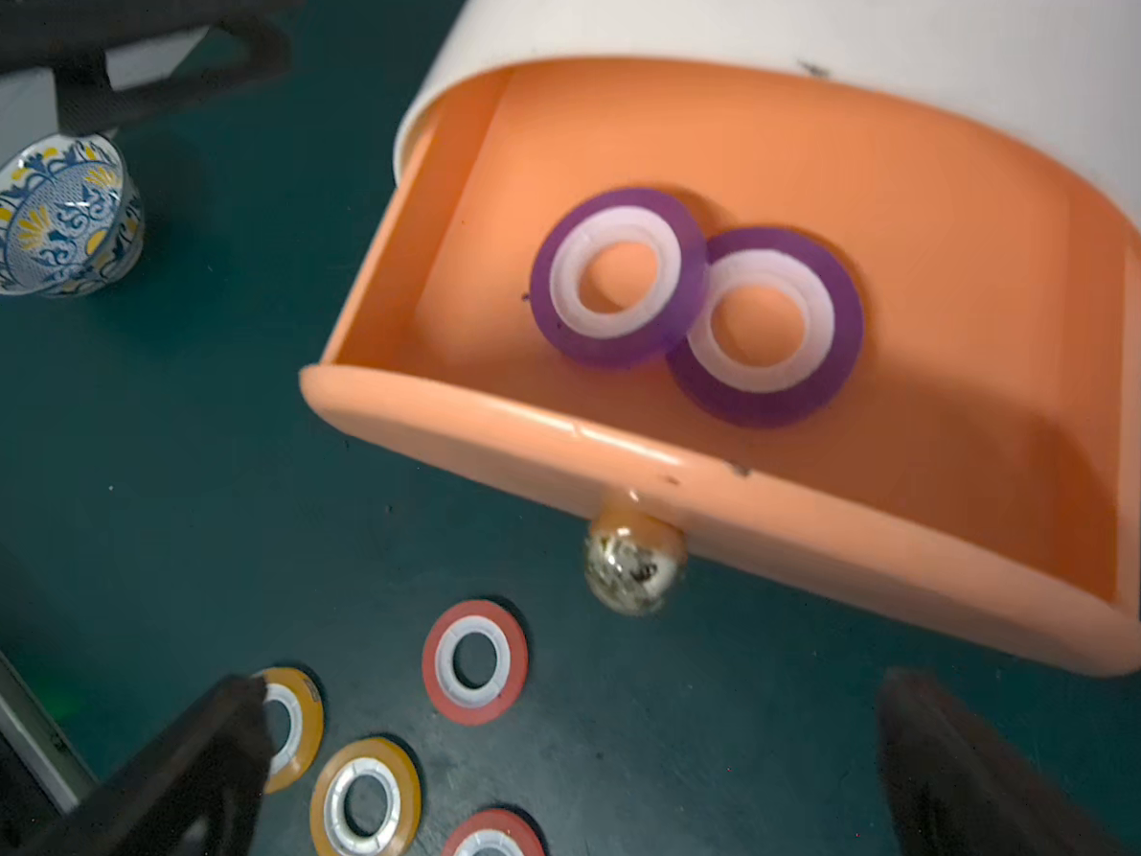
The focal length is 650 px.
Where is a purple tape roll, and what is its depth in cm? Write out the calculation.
Location: (644, 217)
Edges: (617, 190), (617, 367)
Size in pixels = 367 - 190 = 177 px
Physical size ≈ 5.0 cm
Distance = focal length * physical size / size in pixels = 650 * 5.0 / 177 = 18.4 cm
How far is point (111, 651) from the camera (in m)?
0.373
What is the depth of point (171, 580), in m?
0.383
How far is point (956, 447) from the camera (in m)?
0.164
